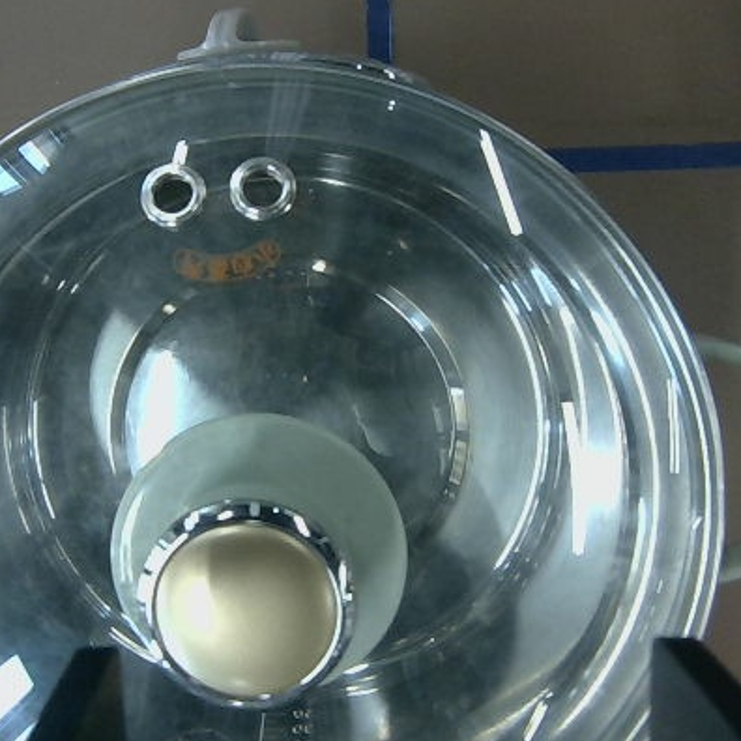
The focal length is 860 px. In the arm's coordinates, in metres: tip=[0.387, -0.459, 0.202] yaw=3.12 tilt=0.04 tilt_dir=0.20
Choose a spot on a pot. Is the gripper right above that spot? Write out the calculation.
Pot: at (262, 380)
Going straight down, the gripper lands at: (374, 585)
Error right in the picture ≈ -0.036 m
Error up in the picture ≈ 0.030 m
Picture right, in the arm's axes = (cos(yaw), sin(yaw)) = (cos(3.12), sin(3.12)) = (-1.000, 0.022)
Picture up, in the arm's axes = (-sin(yaw), cos(yaw)) = (-0.022, -1.000)
Move = error right · picture right + error up · picture up = -0.036 · (-1.000, 0.022) + 0.030 · (-0.022, -1.000) = (0.035, -0.031) m
Goal = tip + move = (0.387, -0.459) + (0.035, -0.031) = (0.422, -0.490) m
Distance to move = √(0.035² + (-0.031)²) = 0.047 m
Lined up (within 0.02 m)? 0.047 ≥ 0.02, so no
